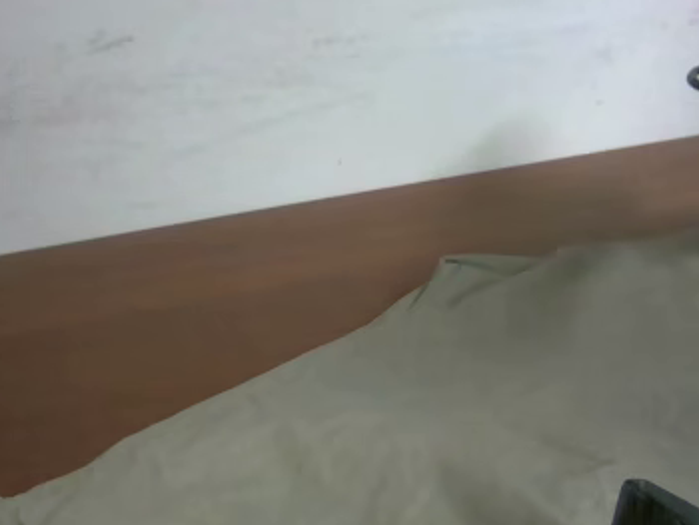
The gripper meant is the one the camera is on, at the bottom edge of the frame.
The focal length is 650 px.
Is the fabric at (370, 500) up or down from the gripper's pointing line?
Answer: down
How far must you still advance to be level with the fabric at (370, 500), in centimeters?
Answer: 16.6 centimeters
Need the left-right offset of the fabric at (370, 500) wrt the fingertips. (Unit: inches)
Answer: 1.3 inches right
